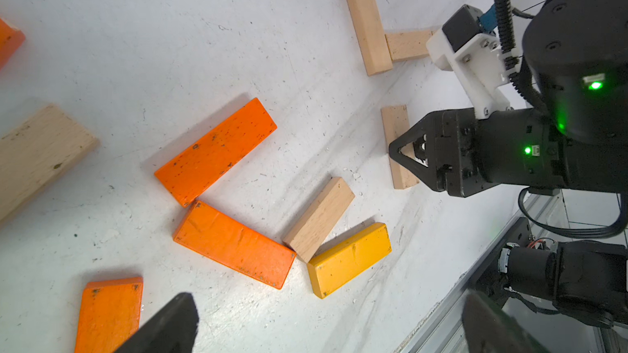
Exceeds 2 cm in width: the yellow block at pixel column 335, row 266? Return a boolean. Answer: true
